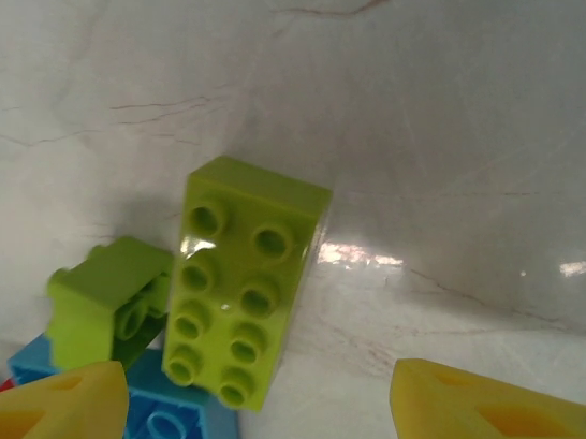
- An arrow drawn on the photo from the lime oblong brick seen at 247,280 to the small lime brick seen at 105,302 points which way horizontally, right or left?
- Left
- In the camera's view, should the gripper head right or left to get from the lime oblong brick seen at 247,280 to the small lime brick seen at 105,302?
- Left
